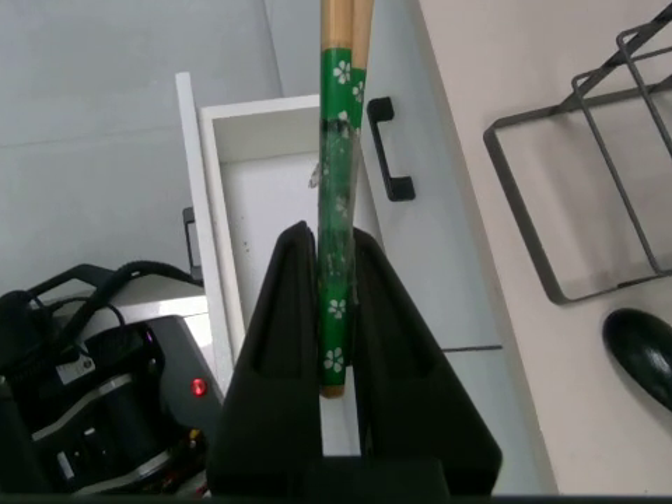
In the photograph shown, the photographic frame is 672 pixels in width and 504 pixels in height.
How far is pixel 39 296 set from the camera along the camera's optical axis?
29.75 inches

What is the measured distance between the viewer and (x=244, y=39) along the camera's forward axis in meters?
1.140

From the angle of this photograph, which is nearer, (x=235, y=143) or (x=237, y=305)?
(x=237, y=305)

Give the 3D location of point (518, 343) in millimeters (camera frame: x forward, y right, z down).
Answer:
(271, 104, 53)

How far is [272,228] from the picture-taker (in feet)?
2.236

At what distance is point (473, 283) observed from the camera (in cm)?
33.5

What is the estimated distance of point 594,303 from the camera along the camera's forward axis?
0.931 ft

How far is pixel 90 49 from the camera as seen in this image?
3.625ft

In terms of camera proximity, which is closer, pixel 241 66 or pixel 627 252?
pixel 627 252

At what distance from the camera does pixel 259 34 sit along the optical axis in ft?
3.767

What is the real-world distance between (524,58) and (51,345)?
0.746 meters

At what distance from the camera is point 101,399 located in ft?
2.406

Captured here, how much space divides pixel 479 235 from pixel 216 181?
1.177ft

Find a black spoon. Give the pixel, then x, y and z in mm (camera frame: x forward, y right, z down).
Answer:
(671, 375), at (259, 178, 66)

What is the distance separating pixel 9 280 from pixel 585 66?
111.9 cm

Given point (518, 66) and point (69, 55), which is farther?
point (69, 55)

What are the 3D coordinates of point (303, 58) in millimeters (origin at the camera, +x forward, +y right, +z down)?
(760, -57, -323)

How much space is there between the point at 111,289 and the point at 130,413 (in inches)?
8.47
